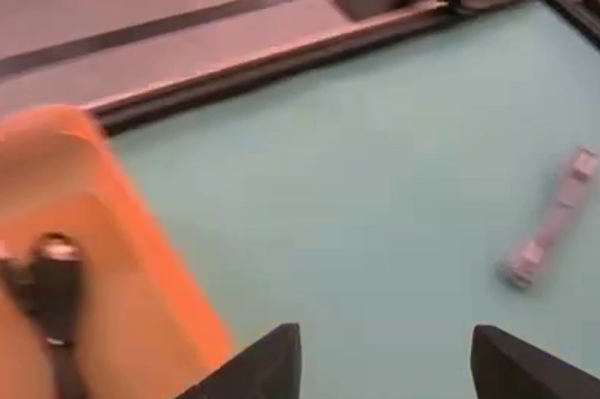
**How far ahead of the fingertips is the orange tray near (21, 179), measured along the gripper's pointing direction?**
About 206 millimeters.

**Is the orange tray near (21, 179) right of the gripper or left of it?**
Left.

